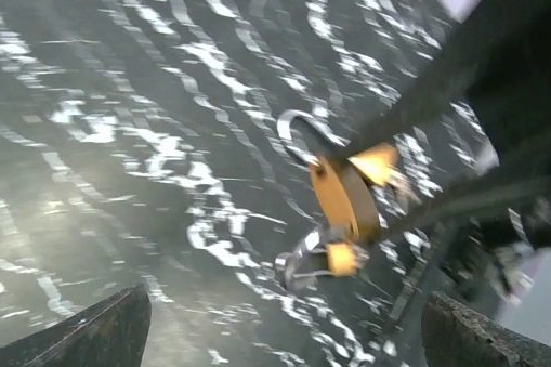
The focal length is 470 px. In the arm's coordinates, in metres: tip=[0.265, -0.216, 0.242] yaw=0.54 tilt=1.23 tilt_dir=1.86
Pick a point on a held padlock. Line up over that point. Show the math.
Held padlock: at (345, 197)
Going straight down, the gripper lands at: (102, 336)
Gap right in the picture ≈ 0.038 m
Gap up in the picture ≈ 0.044 m
Picture right, in the arm's axes = (cos(yaw), sin(yaw)) = (cos(0.54), sin(0.54)) = (0.858, 0.514)
Picture up, in the arm's axes = (-sin(yaw), cos(yaw)) = (-0.514, 0.858)
Move = gap right × picture right + gap up × picture up = 0.038 × (0.858, 0.514) + 0.044 × (-0.514, 0.858) = (0.010, 0.057) m
Goal = tip + move = (0.265, -0.216) + (0.010, 0.057) = (0.275, -0.159) m
Length of the move = √(0.010² + 0.057²) = 0.058 m
Already lined up (within 0.02 m)? 0.058 ≥ 0.02, so no
